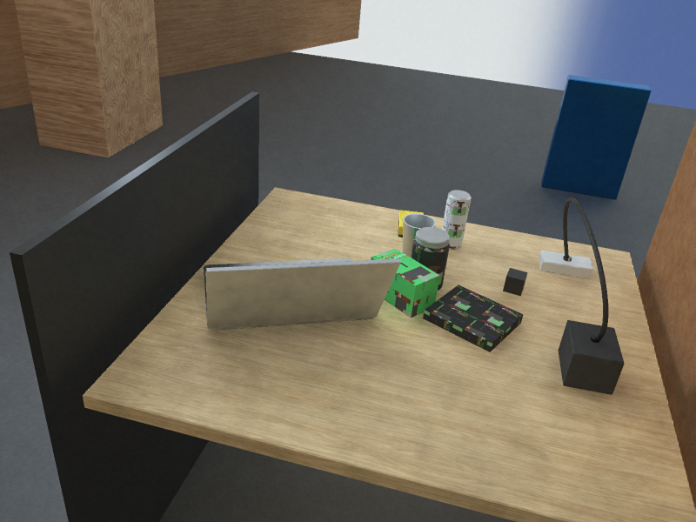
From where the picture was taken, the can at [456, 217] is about 1.47 metres away.
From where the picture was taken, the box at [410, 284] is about 1.23 metres away.
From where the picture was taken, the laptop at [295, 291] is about 1.11 metres away.
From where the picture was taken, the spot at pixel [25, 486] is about 1.60 metres away.
